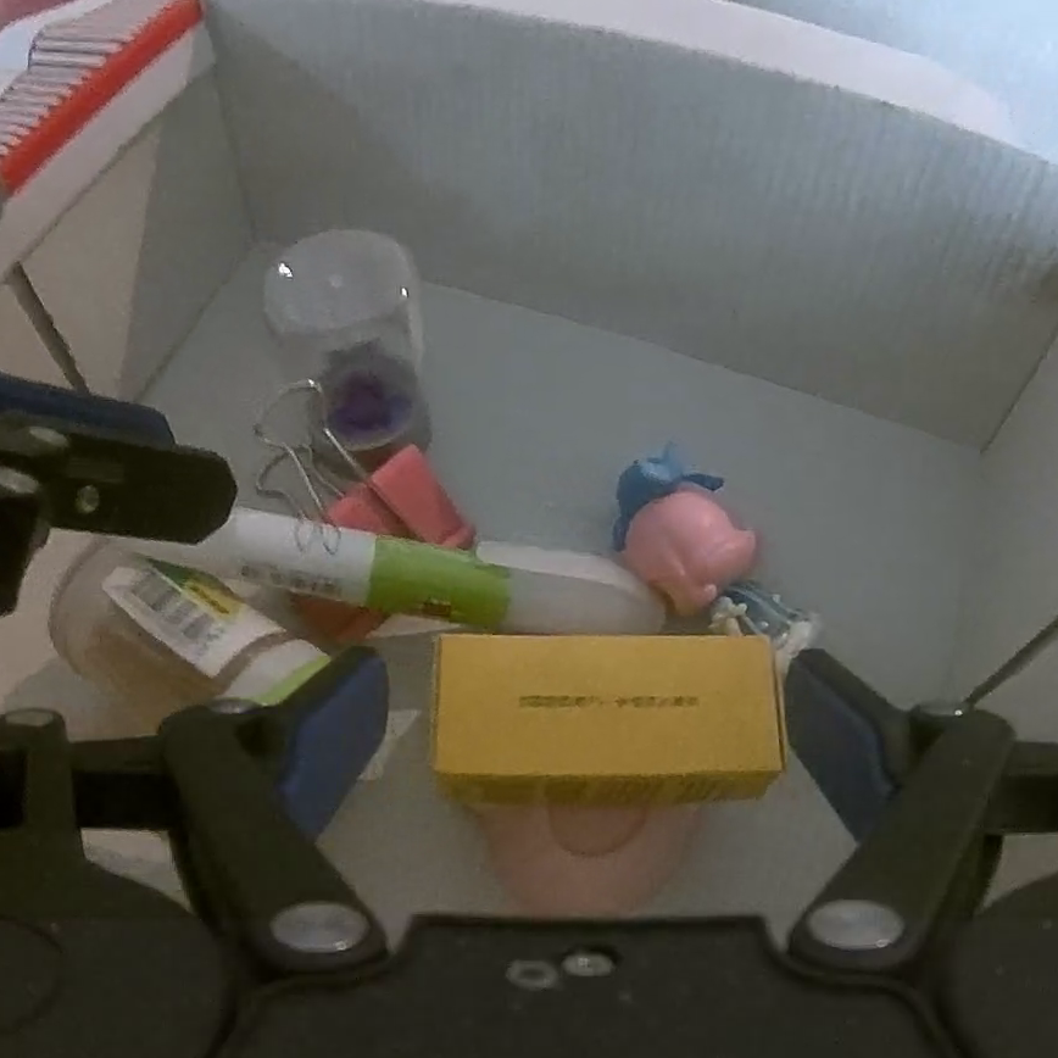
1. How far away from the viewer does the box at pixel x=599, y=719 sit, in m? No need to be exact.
0.18
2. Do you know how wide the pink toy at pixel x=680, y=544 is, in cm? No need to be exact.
3
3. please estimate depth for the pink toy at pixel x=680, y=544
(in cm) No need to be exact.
23
